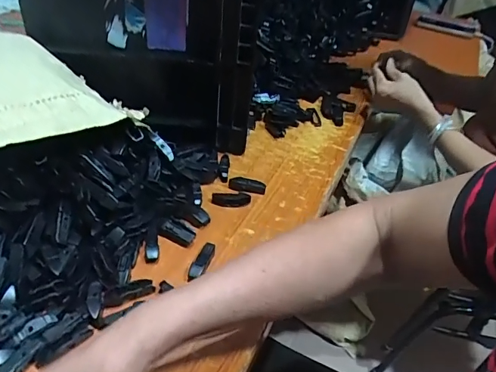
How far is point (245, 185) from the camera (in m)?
0.60
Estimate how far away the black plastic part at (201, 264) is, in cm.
49.7
